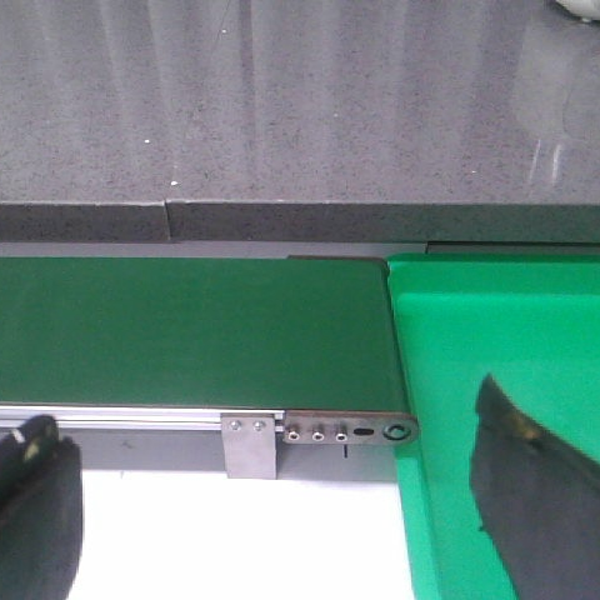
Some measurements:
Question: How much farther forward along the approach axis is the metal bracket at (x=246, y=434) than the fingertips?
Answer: About 23 centimetres, forward only.

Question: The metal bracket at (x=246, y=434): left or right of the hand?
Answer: Should be left.

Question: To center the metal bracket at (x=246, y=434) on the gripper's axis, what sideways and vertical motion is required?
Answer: Move the gripper 1 centimetre left and 15 centimetres down.

